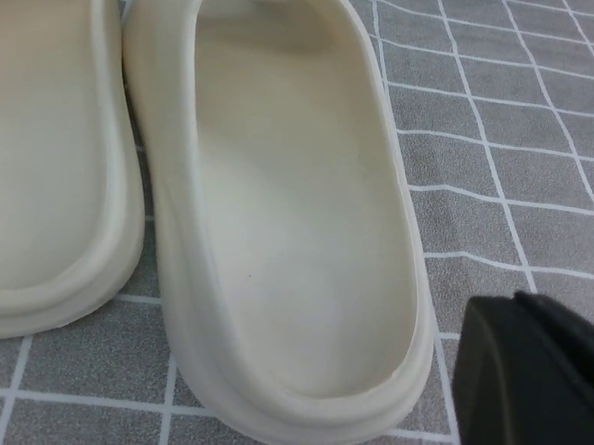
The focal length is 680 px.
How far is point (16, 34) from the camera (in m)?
0.31
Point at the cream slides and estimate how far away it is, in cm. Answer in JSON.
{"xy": [277, 187], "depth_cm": 27.0}
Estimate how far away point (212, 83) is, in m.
0.31
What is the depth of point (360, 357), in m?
0.22
